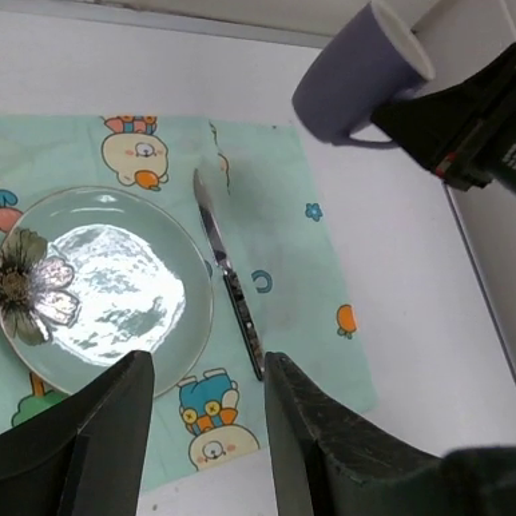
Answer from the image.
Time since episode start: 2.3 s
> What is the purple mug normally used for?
Holding drinks
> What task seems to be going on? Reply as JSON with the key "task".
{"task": "setting a table"}
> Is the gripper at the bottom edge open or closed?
The gripper at the bottom edge is open.
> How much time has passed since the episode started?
2.3 s have passed since the episode started.
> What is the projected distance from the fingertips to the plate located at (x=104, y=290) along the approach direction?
~22.8 cm.
